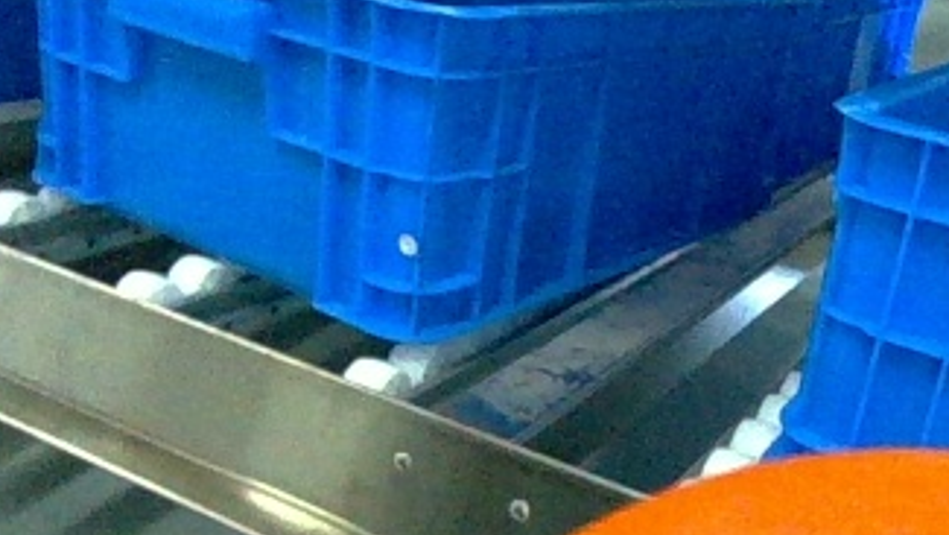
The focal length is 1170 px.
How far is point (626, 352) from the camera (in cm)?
56.3
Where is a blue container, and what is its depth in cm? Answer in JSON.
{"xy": [439, 130], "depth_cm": 53.3}
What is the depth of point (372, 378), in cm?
55.6
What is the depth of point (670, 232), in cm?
75.5
